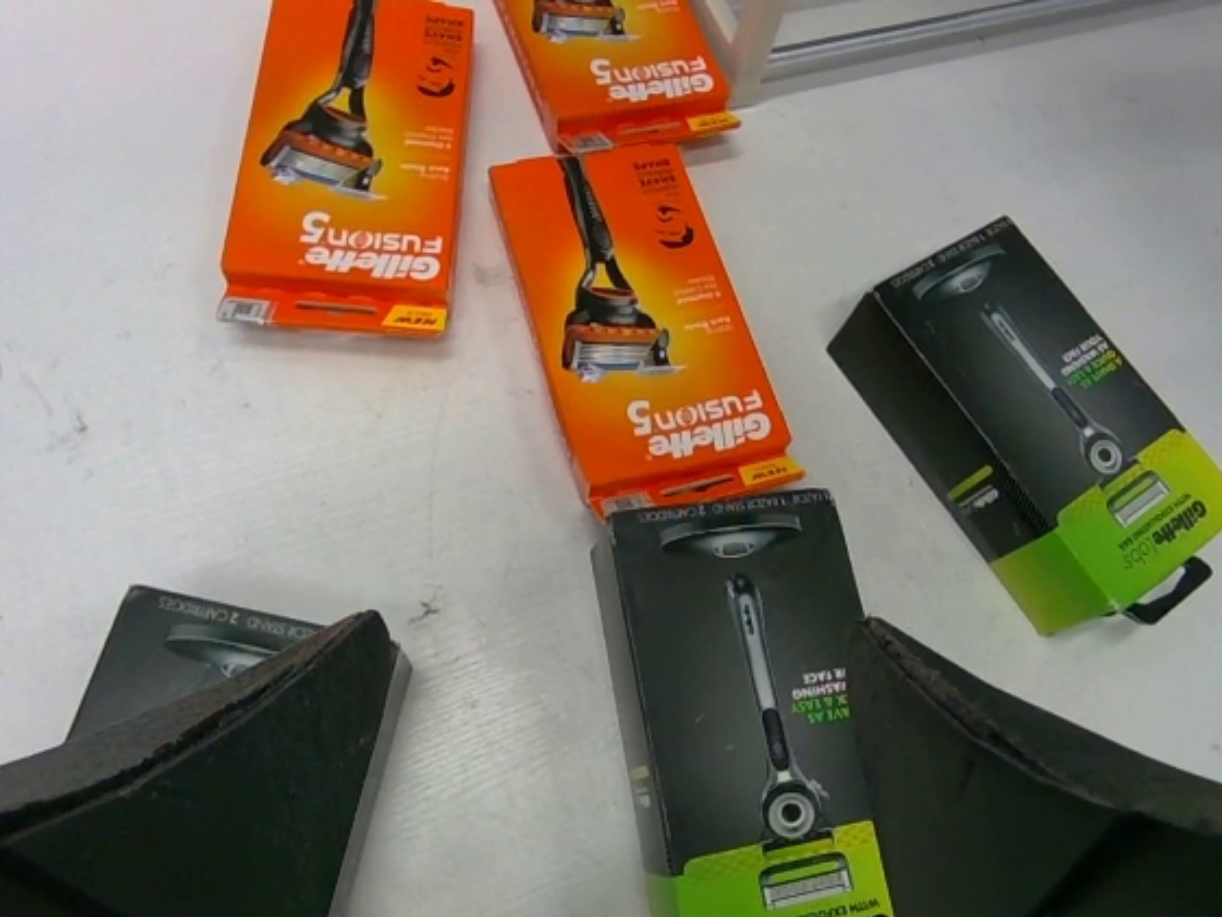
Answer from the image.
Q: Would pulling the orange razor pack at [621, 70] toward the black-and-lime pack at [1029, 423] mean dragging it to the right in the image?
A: yes
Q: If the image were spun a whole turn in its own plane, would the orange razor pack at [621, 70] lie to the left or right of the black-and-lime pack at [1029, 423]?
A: left
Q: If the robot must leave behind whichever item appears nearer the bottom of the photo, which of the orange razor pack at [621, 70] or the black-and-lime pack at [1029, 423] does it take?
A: the orange razor pack
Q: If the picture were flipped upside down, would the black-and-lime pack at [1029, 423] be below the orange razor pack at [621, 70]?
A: no
